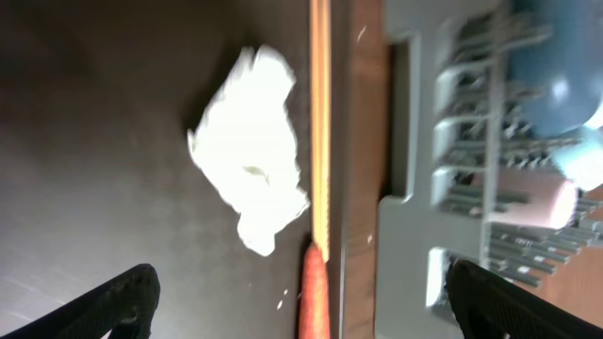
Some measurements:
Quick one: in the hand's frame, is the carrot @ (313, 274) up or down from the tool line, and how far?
down by 109 millimetres
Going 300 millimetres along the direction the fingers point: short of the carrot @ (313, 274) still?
no
